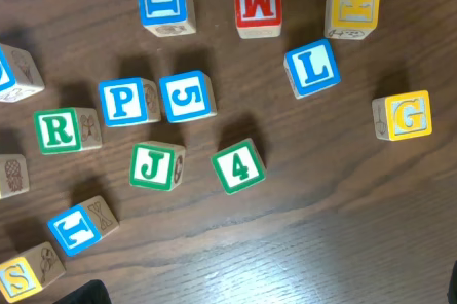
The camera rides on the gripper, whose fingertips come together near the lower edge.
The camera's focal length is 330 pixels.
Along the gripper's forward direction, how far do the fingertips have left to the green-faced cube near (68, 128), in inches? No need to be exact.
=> Around 6 in forward.
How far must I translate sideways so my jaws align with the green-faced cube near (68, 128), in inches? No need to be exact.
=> 5 in left, approximately.
